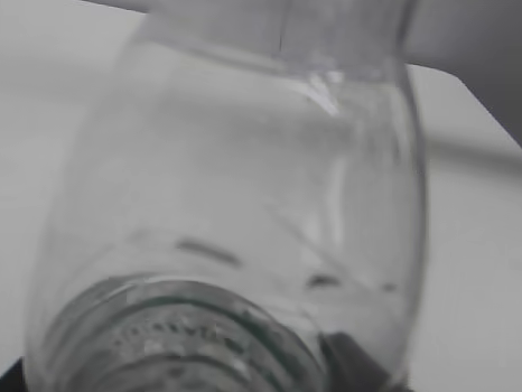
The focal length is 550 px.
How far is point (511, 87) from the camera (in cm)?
62.2
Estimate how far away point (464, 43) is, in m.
0.61
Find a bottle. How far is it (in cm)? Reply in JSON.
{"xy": [235, 298], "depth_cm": 23.4}
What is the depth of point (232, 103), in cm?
42.9
